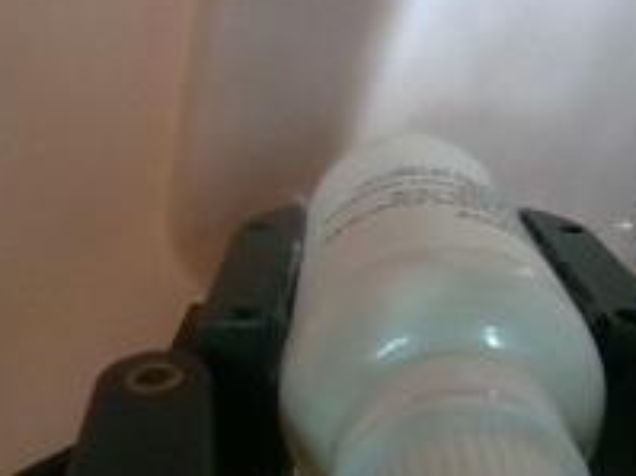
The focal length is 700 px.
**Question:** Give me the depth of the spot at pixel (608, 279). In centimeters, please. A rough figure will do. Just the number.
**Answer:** 8

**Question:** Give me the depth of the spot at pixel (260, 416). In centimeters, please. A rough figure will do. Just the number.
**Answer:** 8

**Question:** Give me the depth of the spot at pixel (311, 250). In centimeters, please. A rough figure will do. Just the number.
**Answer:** 9

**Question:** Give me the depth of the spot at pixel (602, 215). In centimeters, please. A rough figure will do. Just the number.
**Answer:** 13

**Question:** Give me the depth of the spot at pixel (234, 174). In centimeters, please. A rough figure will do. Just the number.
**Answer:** 14

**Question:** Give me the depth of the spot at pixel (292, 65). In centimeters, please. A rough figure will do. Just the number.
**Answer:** 13

